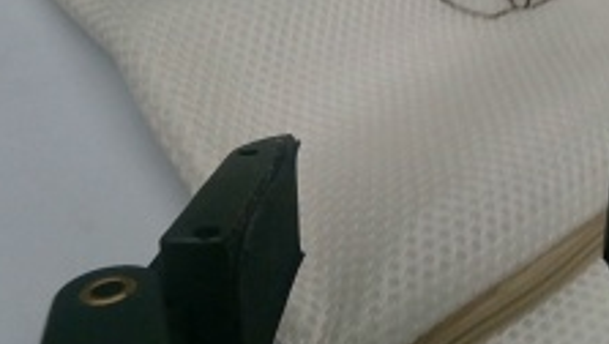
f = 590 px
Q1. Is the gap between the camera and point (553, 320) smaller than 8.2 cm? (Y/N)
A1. N

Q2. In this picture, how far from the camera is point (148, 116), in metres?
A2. 0.185 m

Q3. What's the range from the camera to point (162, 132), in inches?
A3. 7.1 in

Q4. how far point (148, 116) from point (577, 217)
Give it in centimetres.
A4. 12.8 cm

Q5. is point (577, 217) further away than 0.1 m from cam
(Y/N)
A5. Y

